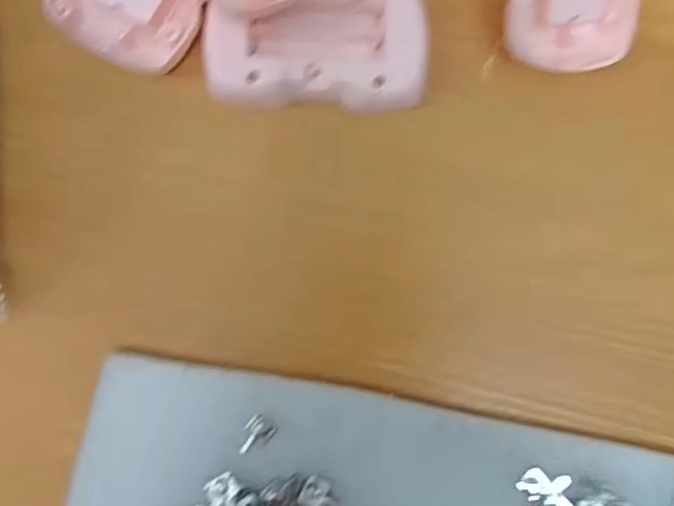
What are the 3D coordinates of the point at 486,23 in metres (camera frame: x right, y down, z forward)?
(0.063, -0.096, 0.237)

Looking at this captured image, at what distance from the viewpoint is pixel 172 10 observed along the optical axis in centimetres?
22.1

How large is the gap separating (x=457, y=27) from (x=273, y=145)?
0.297ft

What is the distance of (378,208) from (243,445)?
101 millimetres

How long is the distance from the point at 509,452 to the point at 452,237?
0.082 meters

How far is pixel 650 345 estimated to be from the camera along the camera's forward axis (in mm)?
236

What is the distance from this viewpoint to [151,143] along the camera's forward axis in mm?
230

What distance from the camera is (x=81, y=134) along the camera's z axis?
23.1cm

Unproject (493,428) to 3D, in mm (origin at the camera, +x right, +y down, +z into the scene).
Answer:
(59, 64, 229)

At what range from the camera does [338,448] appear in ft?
0.743

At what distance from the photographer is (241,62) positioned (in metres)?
0.216

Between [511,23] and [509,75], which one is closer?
[511,23]

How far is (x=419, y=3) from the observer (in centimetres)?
21.9

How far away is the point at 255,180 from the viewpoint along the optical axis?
23.0 cm

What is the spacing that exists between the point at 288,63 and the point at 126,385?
0.132m

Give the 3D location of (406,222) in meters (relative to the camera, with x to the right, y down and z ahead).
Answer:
(0.028, -0.013, 0.234)

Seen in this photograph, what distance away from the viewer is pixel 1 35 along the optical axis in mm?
232

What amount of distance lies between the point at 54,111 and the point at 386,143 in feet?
0.432

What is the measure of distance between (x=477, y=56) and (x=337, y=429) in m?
0.157
